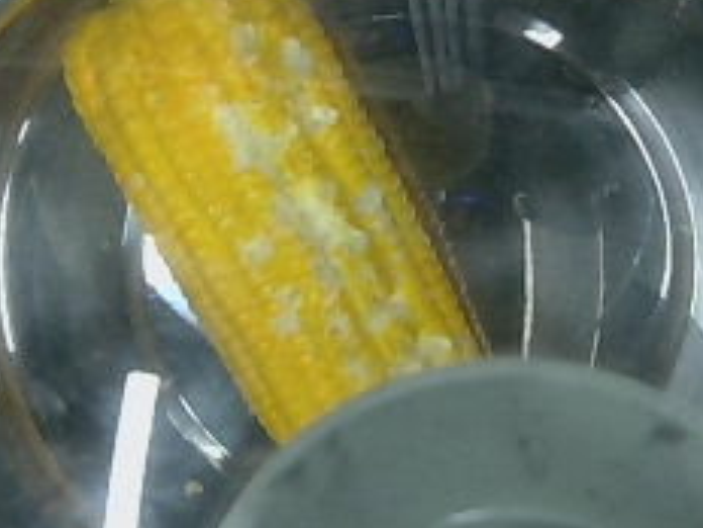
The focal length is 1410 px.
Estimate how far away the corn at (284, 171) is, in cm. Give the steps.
Physical span ≈ 4.7 cm
Edge pixels: (159, 239), (370, 126)
Span in pixels = √((370 − 159)² + (239 − 126)²) = 239 px
Distance from the camera = focal length × physical span ÷ span in pixels = 1410 × 4.7 ÷ 239 = 27.7 cm
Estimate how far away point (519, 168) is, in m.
0.31
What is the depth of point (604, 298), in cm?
31.5
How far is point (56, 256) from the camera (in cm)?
27.6
